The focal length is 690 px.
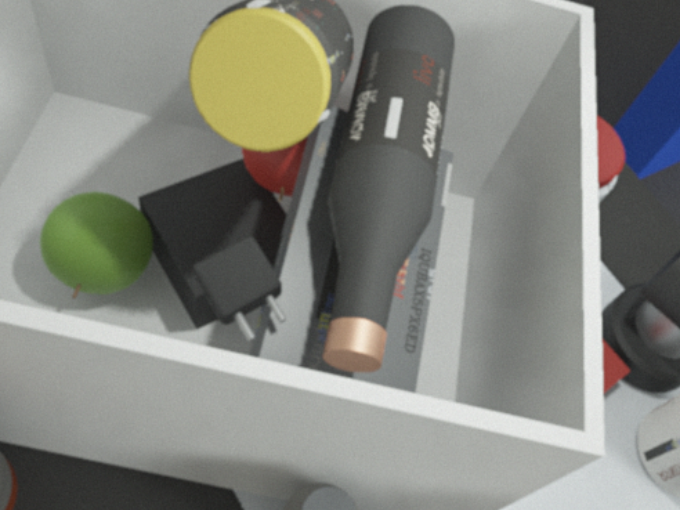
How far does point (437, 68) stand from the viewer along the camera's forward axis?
420mm

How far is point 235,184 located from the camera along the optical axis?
0.529 m

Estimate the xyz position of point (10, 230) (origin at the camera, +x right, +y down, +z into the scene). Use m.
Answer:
(-0.251, -0.019, 0.542)

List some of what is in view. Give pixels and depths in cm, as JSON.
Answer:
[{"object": "jar", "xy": [271, 67], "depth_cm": 34.9}, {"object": "bottle", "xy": [386, 174], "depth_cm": 37.0}]

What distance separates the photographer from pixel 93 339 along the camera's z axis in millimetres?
286

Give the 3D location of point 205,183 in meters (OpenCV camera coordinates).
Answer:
(-0.101, -0.054, 0.525)

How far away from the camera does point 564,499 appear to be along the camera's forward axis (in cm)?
50.8

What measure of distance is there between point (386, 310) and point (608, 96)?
5.141 feet

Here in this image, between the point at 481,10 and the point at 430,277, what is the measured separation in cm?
18.5

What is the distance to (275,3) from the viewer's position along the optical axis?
0.354m

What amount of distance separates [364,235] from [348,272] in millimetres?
22

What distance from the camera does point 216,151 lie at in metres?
0.610

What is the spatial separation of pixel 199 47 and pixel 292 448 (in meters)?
0.211

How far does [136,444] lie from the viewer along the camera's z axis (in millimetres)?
416

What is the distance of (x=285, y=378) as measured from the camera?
0.290m
